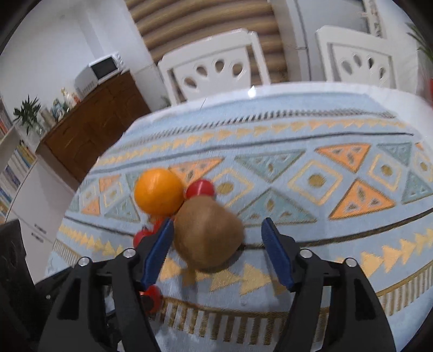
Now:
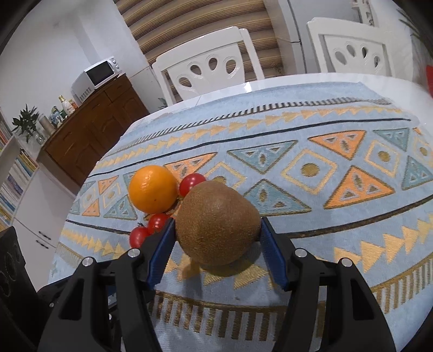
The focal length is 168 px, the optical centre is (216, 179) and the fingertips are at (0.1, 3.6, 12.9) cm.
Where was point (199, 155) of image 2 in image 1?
[205, 160]
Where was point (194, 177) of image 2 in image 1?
[201, 182]
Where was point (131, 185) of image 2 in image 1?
[136, 187]
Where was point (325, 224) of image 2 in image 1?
[328, 235]
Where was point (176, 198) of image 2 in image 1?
[182, 202]
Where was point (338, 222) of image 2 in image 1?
[341, 233]
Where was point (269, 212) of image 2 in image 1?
[275, 221]
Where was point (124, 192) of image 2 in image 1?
[126, 193]
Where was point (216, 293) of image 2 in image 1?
[222, 299]
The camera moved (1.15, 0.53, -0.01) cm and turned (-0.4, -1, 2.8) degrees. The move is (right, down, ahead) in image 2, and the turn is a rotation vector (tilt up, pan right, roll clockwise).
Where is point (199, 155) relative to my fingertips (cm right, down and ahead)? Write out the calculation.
Match in image 1: (205, 160)
Lens distortion: small
Corrected for the turn = (205, 160) rotated by (0.4, 1, -2.8) degrees = (207, 159)
Shift in x = 207 − 199 = 8 px, too small to triangulate
Estimated depth ≈ 22.2 cm
Right of the camera ≈ -2.4 cm
Down from the camera ≈ -3.1 cm
From the fingertips = (right, down, depth) − fingertips = (-2.4, -3.1, 22.2) − (0.1, 3.6, 12.9) = (-2.5, -6.7, 9.3) cm
Is that point where the fingertips would close? no
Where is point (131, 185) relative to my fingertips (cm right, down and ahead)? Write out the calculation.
Match in image 1: (136, 187)
Lens distortion: too large to triangulate
Estimated depth ≈ 16.7 cm
Right of the camera ≈ -9.4 cm
Down from the camera ≈ 0.7 cm
From the fingertips = (right, down, depth) − fingertips = (-9.4, 0.7, 16.7) − (0.1, 3.6, 12.9) = (-9.5, -2.9, 3.8) cm
Is that point where the fingertips would close? no
